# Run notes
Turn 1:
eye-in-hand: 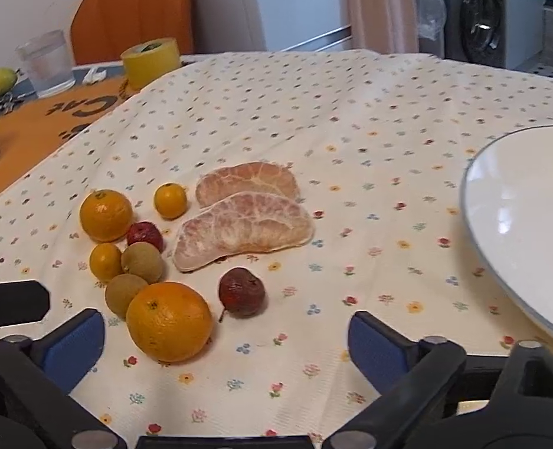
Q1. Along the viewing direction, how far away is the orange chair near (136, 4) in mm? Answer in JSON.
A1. {"result_mm": 1088}

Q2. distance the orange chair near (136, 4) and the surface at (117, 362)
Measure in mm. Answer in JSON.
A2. {"result_mm": 1155}

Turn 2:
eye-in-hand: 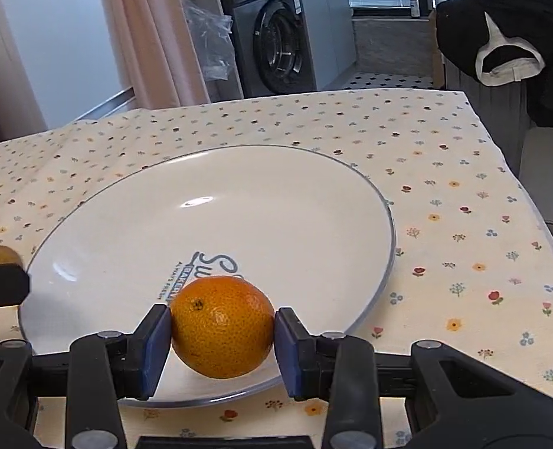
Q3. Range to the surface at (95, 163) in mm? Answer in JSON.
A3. {"result_mm": 430}

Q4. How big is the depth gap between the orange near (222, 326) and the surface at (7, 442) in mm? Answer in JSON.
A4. {"result_mm": 84}

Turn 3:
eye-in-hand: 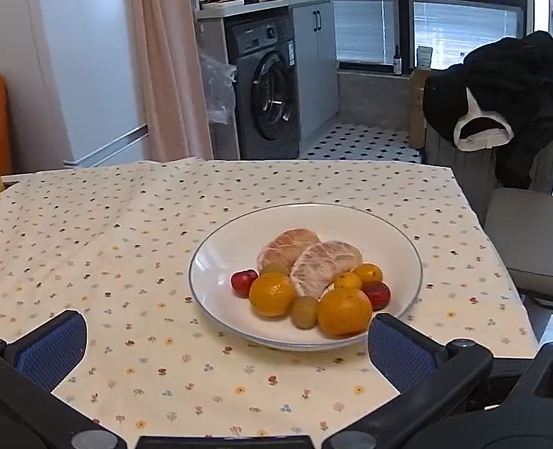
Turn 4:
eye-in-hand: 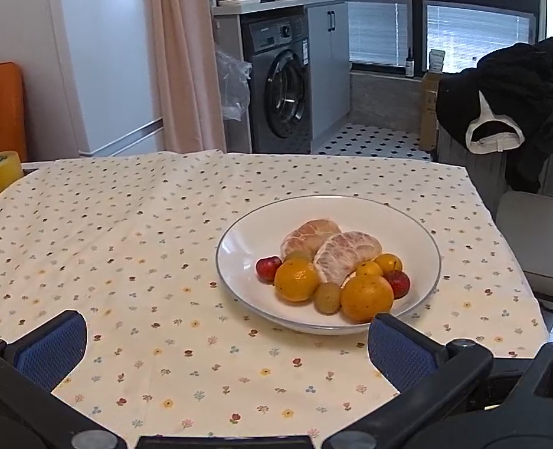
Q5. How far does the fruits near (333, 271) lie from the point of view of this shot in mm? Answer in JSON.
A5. {"result_mm": 402}

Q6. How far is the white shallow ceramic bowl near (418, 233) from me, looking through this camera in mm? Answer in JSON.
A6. {"result_mm": 419}

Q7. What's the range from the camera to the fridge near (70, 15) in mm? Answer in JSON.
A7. {"result_mm": 963}

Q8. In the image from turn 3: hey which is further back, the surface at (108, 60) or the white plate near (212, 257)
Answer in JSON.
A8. {"result": "surface at (108, 60)"}

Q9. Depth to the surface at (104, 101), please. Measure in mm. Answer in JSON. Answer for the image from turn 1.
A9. {"result_mm": 556}

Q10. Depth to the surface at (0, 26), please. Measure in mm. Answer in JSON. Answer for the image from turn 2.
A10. {"result_mm": 832}

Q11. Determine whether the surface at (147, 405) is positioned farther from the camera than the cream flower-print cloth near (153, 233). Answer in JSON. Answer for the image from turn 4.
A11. {"result": false}

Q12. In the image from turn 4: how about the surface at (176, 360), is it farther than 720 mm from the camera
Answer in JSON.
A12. {"result": false}

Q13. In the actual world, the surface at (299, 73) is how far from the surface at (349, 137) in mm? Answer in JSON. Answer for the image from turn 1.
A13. {"result_mm": 181}

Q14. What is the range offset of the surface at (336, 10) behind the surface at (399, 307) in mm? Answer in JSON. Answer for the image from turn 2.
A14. {"result_mm": 2071}

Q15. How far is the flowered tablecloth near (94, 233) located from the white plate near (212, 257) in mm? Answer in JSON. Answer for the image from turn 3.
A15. {"result_mm": 192}

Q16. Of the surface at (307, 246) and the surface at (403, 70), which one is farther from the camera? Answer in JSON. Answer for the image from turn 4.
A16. {"result": "surface at (403, 70)"}

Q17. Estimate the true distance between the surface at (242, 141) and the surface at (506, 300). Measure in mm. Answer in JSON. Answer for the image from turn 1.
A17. {"result_mm": 263}

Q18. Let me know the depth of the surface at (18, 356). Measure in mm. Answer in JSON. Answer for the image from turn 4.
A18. {"result_mm": 86}

